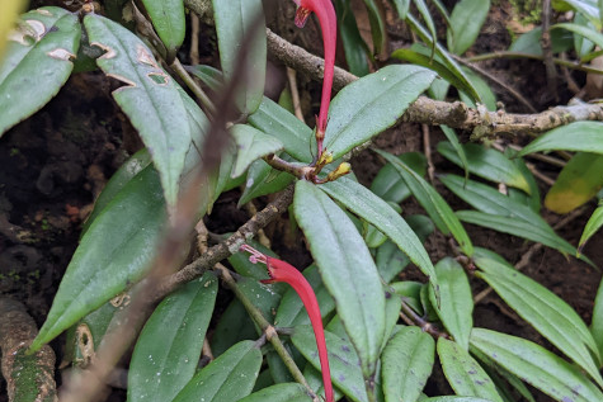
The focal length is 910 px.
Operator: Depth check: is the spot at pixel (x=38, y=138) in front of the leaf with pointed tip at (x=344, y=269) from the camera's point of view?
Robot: Nope.
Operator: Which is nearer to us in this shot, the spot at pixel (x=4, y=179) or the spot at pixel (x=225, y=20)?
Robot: The spot at pixel (x=225, y=20).
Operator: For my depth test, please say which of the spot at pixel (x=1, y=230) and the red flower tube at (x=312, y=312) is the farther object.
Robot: The spot at pixel (x=1, y=230).
